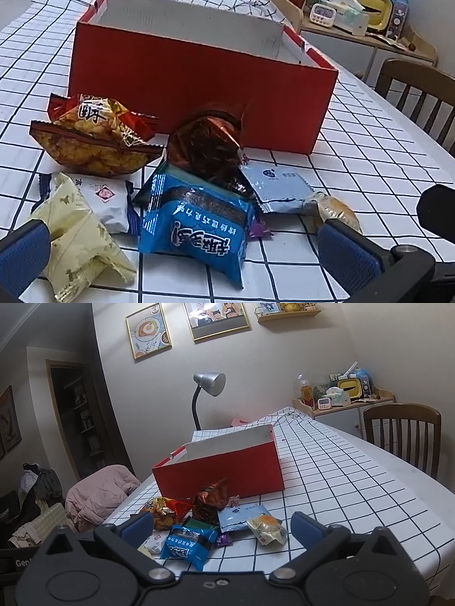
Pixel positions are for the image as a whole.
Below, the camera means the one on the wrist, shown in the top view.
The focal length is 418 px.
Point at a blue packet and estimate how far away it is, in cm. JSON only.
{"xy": [195, 229], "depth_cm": 26.5}
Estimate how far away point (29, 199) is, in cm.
30.3
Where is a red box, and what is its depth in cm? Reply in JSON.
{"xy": [201, 87], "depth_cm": 41.5}
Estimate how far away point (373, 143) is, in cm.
54.0
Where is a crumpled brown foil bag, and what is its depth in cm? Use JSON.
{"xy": [207, 146], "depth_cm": 35.3}
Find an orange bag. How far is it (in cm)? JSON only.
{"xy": [95, 138], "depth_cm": 31.2}
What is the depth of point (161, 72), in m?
0.41
